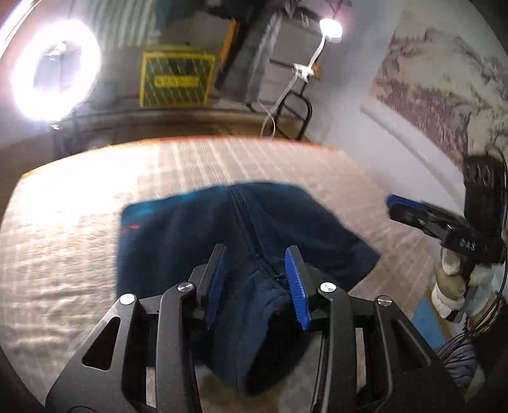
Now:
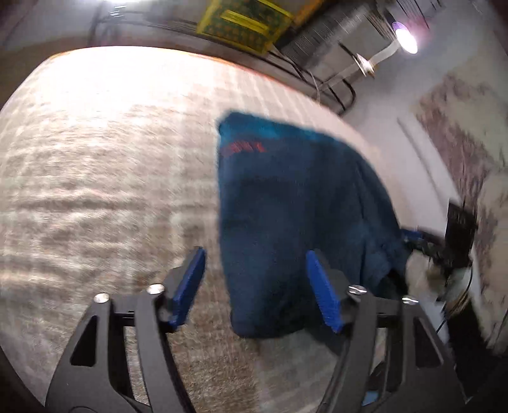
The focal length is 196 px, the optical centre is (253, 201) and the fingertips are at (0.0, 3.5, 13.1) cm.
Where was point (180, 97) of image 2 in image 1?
[111, 199]
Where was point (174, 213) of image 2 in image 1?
[112, 292]
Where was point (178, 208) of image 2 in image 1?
[113, 288]
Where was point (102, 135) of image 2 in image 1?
[66, 246]
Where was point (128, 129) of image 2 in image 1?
[79, 238]
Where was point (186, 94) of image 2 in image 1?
[115, 194]
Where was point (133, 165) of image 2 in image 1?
[86, 265]
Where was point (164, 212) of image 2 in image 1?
[106, 293]
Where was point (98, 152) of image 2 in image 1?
[66, 259]
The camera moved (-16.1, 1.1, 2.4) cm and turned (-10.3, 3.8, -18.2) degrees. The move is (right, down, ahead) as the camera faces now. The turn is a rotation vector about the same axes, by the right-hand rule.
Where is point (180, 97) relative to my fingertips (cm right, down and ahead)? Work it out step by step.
In image 1: (111, 199)
Lens distortion: too large to triangulate
Depth ≈ 24.7 cm
Right of the camera ≈ -10.8 cm
Down from the camera ≈ -15.4 cm
From the fingertips = (right, down, depth) - fingertips = (-10.8, -15.4, 24.7) - (0.0, 3.5, 13.1) = (-10.8, -18.9, 11.6) cm
Is that point where the fingertips would close? no
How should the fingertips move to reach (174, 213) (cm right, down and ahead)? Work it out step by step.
In image 1: (112, 292)
Lens distortion: too large to triangulate
Depth ≈ 17.6 cm
Right of the camera ≈ -7.5 cm
Down from the camera ≈ 1.1 cm
From the fingertips = (right, down, depth) - fingertips = (-7.5, 1.1, 17.6) - (0.0, 3.5, 13.1) = (-7.5, -2.4, 4.5) cm
Is that point where the fingertips would close? no
